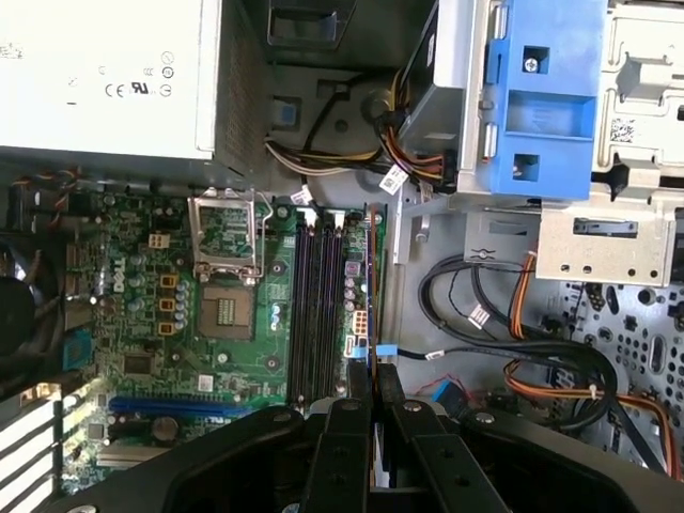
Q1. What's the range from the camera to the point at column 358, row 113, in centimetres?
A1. approx. 33.1 centimetres

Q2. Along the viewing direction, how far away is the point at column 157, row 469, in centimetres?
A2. approx. 8.6 centimetres

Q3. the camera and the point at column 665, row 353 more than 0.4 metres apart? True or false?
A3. false

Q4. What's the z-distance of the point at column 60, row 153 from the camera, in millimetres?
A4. approx. 191 millimetres

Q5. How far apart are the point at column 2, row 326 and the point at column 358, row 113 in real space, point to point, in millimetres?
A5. approx. 269 millimetres

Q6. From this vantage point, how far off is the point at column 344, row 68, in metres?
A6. approx. 0.325 metres

